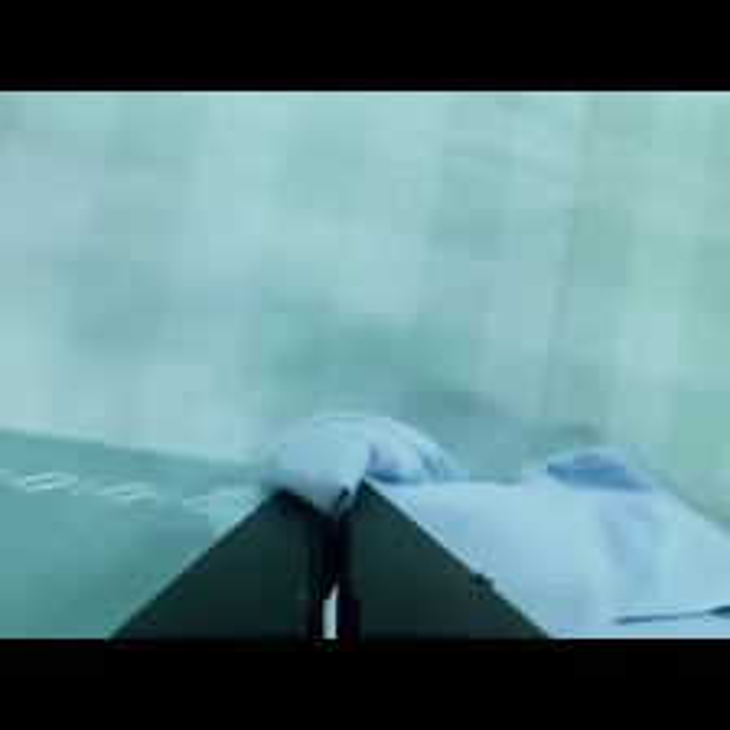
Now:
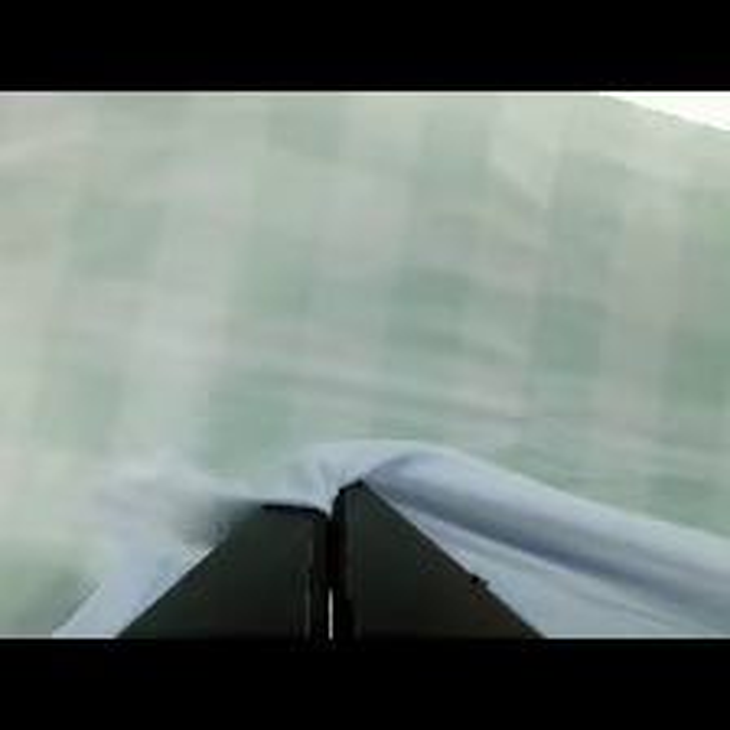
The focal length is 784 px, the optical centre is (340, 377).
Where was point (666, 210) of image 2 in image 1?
out of view
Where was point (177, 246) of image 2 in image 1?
out of view
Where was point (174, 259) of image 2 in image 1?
out of view
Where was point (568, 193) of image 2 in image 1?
out of view
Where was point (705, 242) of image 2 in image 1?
out of view
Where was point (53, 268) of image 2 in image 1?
out of view
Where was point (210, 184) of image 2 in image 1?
out of view
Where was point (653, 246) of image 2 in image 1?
out of view
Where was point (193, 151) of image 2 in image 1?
out of view
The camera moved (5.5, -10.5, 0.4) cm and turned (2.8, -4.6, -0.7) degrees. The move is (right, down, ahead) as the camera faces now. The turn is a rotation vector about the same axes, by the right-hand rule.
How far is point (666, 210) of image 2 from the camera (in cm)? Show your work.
Match in image 1: out of view, so can't triangulate
Estimated depth ~ 43.1 cm
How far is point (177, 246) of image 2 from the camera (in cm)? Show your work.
Match in image 1: out of view, so can't triangulate
Estimated depth ~ 37.3 cm
